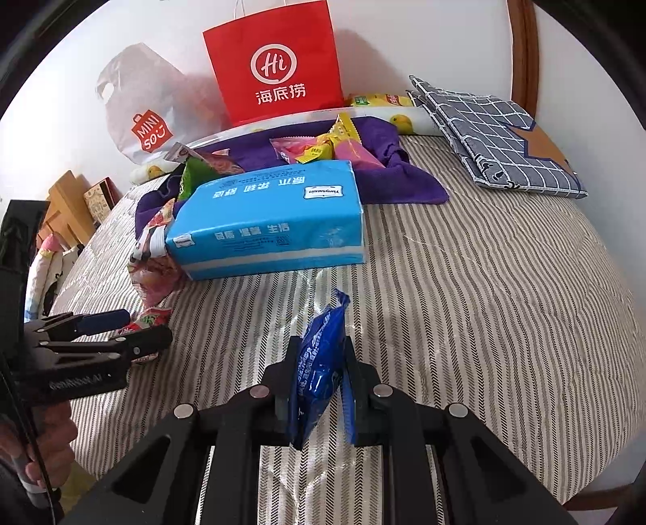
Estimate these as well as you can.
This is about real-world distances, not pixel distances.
distance from pixel 390,337 to pixel 145,418 is roughly 19 cm
The range from the camera to pixel 299,238 is 17 cm.
Behind pixel 145,418, at a greater camera distance, sits pixel 425,158, by 17 cm.
The distance from pixel 299,238 to pixel 425,158 is 26 cm.
The distance separating pixel 244,219 and pixel 402,347 is roughly 14 cm.
